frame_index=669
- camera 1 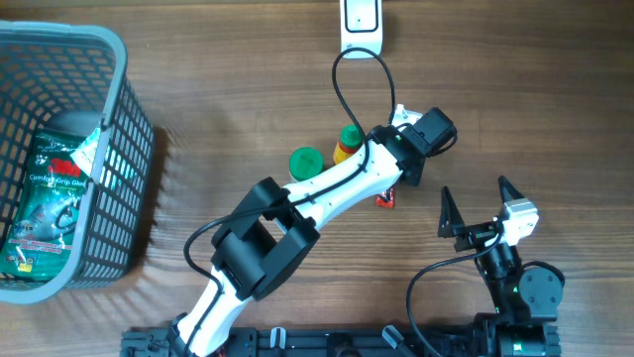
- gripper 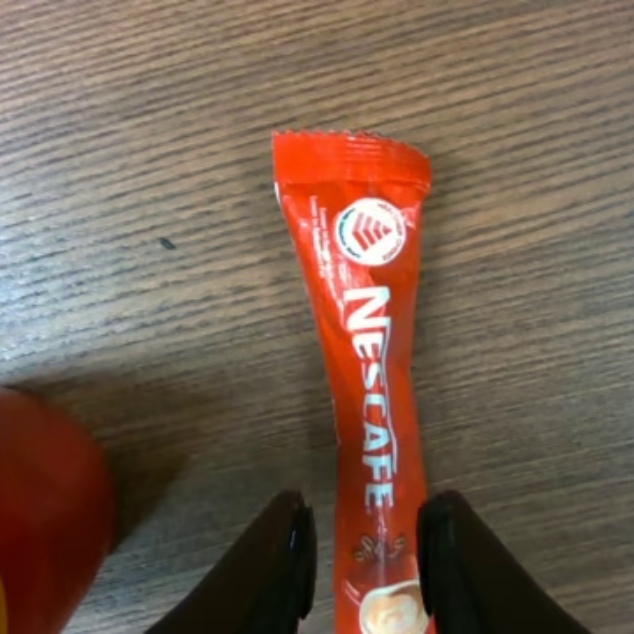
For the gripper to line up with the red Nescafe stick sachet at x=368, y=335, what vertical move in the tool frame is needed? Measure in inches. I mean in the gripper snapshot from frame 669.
0.7 inches up.
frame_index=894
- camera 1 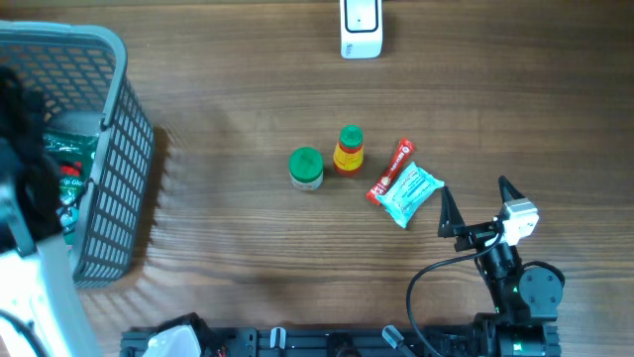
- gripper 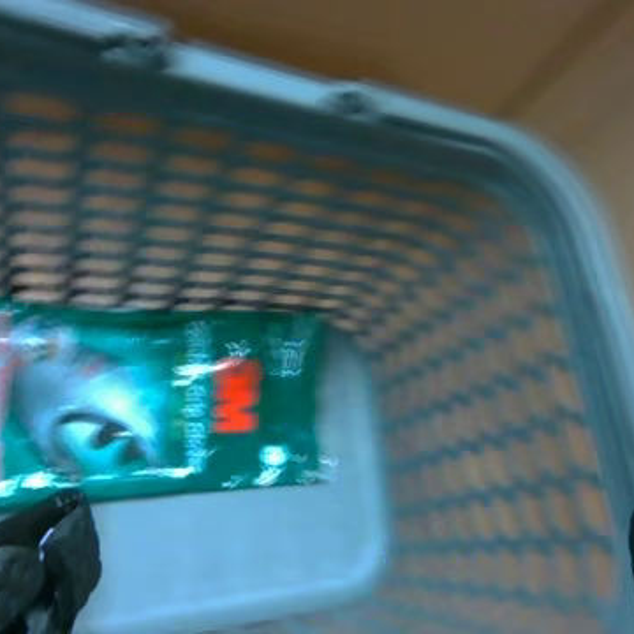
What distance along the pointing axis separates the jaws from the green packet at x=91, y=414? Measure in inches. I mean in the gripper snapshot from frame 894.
Approx. 9.5 inches.
